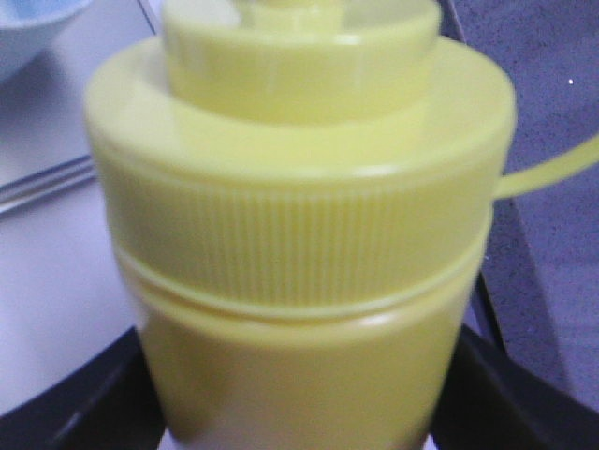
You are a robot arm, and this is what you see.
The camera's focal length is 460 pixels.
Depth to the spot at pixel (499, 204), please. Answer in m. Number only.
0.311
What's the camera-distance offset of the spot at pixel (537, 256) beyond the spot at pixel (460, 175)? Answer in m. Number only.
0.255
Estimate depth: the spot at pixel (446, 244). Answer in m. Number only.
0.066
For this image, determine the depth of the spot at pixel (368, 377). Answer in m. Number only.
0.068
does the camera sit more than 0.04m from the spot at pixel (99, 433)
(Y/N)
Y.
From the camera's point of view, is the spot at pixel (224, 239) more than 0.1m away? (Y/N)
N.
